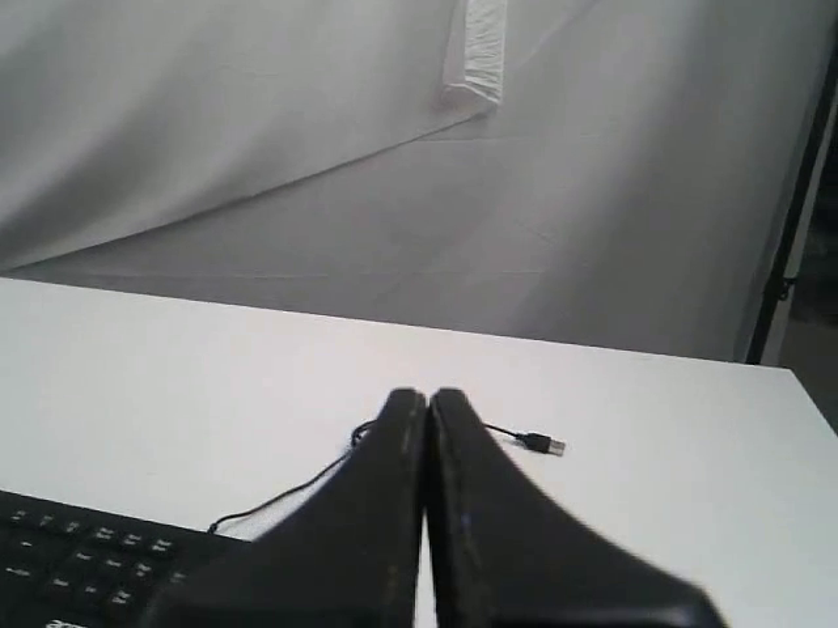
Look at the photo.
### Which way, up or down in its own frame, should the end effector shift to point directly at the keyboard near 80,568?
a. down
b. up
a

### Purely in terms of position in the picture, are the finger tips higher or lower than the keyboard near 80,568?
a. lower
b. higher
b

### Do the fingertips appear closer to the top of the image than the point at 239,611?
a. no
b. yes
b

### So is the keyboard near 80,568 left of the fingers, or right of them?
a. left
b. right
a

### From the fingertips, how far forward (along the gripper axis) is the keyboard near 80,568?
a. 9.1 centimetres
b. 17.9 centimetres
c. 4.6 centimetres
b

